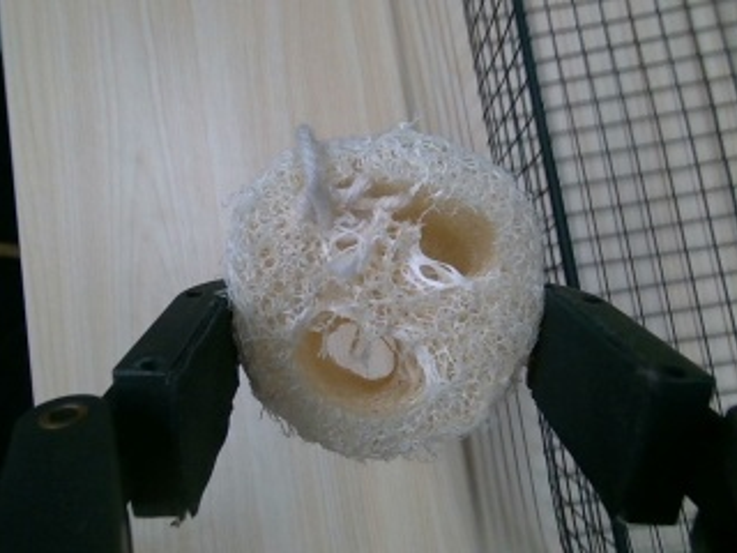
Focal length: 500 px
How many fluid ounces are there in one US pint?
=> There are 16 US fluid ounces in one US pint.
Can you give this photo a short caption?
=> Gripper holding a natural loofah
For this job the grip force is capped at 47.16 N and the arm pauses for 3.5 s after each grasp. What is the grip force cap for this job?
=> 47.16 N
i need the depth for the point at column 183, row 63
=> 25.6 cm
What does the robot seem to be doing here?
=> Gripping and holding an object
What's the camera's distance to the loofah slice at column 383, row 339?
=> 7.7 cm
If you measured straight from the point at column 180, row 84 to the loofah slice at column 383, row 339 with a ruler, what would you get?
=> 23.2 cm
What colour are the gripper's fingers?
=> The gripper's fingers are black.
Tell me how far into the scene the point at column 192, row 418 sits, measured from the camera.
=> 7.0 cm
